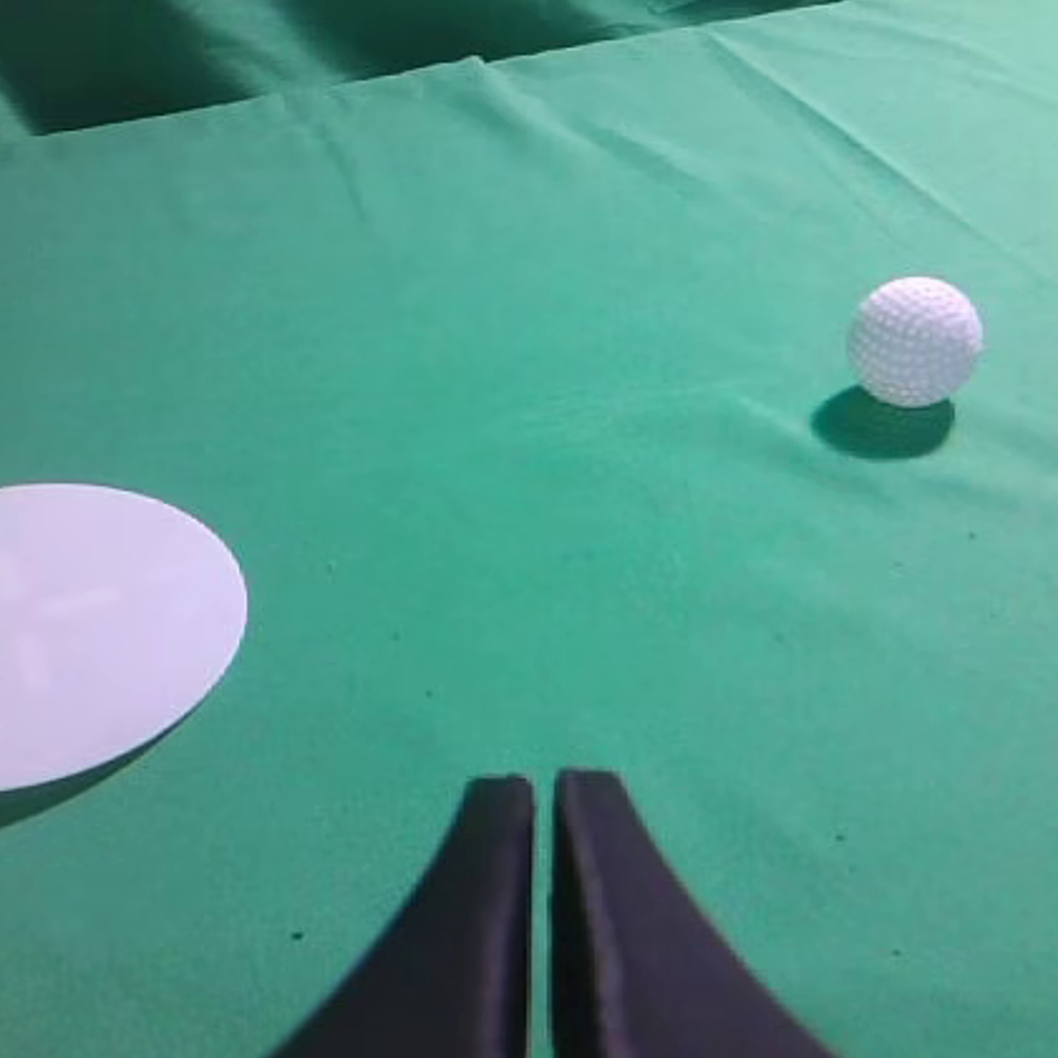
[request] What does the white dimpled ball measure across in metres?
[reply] About 0.038m
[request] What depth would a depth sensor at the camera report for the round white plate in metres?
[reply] About 0.331m
